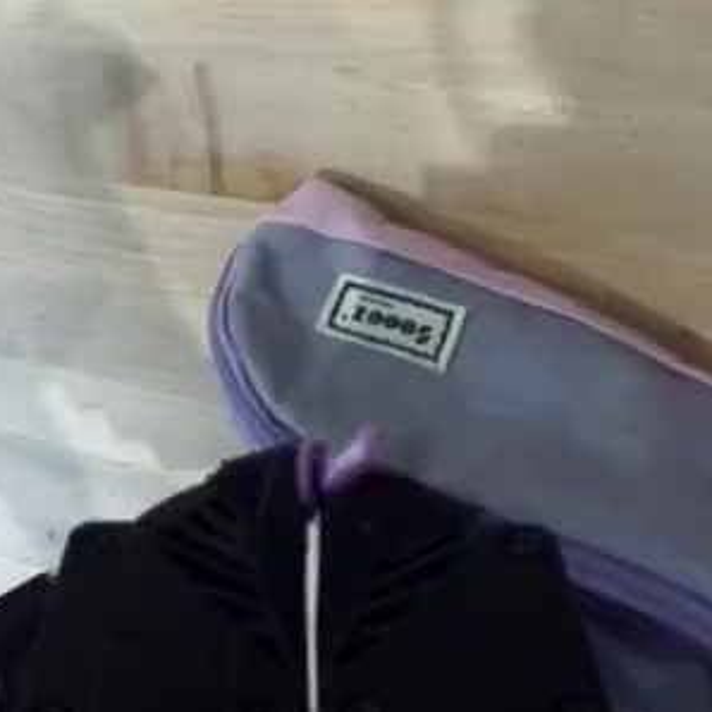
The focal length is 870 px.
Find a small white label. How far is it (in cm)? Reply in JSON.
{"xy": [385, 318], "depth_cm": 25.1}
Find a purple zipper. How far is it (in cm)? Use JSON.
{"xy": [605, 574], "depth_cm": 21.7}
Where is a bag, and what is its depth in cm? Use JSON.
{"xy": [529, 407], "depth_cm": 23.3}
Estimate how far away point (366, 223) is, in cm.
27.3
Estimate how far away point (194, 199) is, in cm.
32.1
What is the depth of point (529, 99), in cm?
25.9
